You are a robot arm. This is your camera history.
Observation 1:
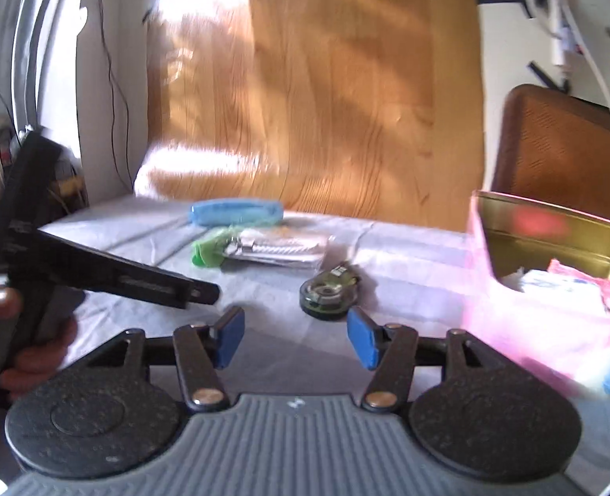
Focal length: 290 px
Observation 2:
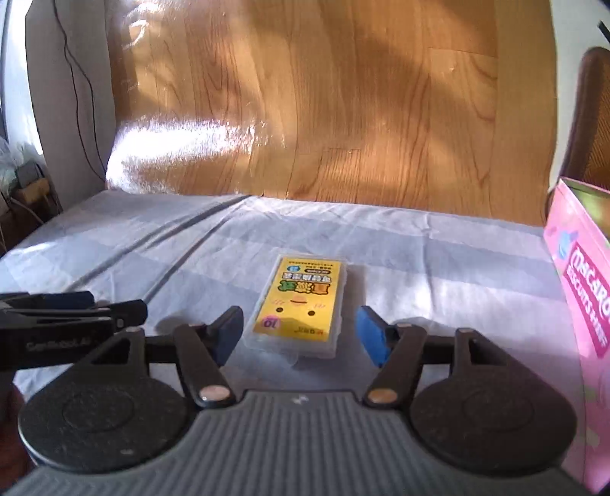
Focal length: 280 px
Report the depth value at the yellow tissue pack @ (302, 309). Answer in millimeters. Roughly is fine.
roughly 162mm
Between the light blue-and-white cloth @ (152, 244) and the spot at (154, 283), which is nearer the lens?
the spot at (154, 283)
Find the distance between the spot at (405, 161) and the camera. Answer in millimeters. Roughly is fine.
roughly 336mm
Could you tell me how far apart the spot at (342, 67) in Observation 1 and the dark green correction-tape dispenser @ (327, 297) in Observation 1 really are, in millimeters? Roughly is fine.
roughly 404mm
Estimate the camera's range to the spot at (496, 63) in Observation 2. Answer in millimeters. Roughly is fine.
roughly 224mm
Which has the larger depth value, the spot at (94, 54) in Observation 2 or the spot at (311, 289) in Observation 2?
the spot at (94, 54) in Observation 2
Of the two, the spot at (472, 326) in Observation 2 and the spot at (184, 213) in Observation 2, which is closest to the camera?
the spot at (472, 326) in Observation 2
